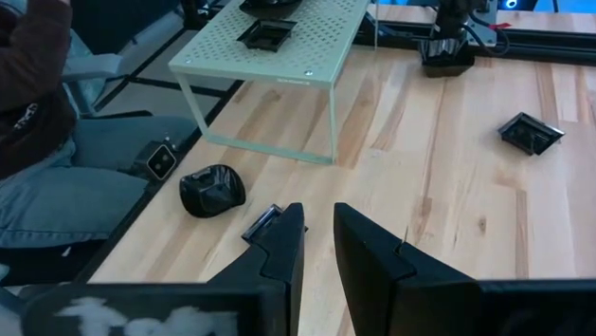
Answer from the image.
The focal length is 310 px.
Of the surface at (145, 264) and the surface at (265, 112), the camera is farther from the surface at (265, 112).
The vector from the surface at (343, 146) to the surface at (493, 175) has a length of 21 cm.
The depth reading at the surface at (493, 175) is 42 cm.
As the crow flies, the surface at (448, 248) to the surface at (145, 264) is 38 cm.
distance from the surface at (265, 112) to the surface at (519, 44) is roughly 48 cm
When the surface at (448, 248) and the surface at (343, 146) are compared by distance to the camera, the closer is the surface at (448, 248).
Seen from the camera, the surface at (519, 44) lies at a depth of 56 cm.
